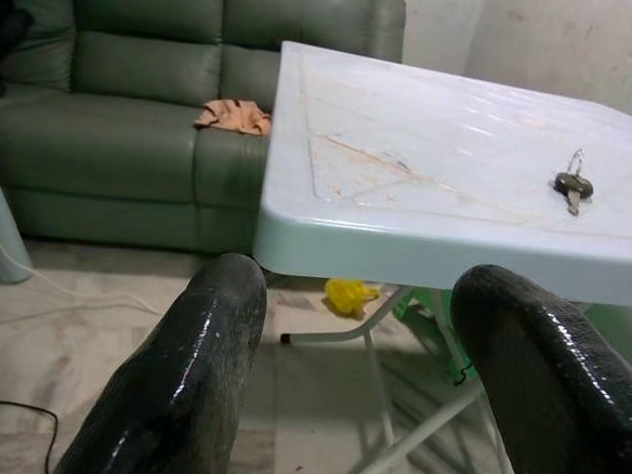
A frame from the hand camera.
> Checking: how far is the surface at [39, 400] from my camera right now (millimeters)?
965 mm
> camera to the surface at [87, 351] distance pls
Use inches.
43.0 in
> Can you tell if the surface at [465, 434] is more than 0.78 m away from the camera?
yep
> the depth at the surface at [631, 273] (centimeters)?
32.6 cm
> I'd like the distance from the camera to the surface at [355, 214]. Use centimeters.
30.9 cm
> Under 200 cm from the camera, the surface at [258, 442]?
yep
